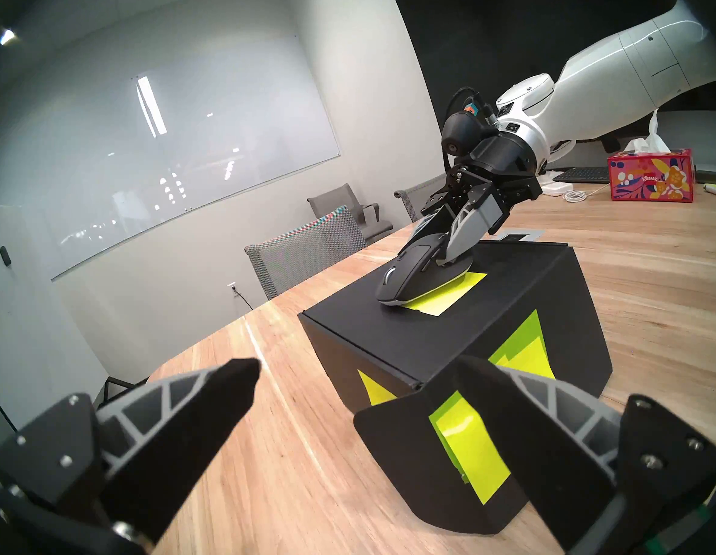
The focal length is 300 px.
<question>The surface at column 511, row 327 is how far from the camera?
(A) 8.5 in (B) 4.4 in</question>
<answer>(A)</answer>
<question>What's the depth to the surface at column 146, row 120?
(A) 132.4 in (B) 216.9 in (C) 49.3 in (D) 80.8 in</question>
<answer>(D)</answer>
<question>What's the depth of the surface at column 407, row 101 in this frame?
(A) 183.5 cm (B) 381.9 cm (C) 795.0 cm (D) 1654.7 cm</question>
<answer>(A)</answer>
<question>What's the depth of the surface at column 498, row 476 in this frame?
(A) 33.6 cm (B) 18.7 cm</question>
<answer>(B)</answer>
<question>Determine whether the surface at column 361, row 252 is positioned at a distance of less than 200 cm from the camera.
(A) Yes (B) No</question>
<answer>(A)</answer>
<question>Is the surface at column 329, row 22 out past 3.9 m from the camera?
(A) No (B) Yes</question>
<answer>(A)</answer>
